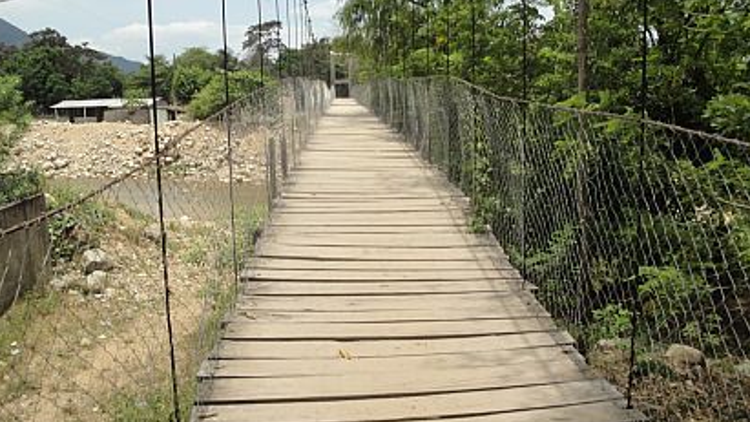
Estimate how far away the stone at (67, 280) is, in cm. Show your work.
Opposite edges: (49, 282), (85, 284)
True size ~ 39.7 cm
Apparent size = sqrt((85 - 49)**2 + (284 - 282)**2) = 36 px
Focal length ~ 680 px
Depth = focal length * true size / apparent size = 680 * 39.7 / 36 = 749.9 cm
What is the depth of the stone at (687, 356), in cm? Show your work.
Opposite edges: (664, 357), (705, 357)
True size ~ 17.6 cm
Apparent size = 705 - 664 = 41 px
Depth = focal length * true size / apparent size = 680 * 17.6 / 41 = 291.9 cm
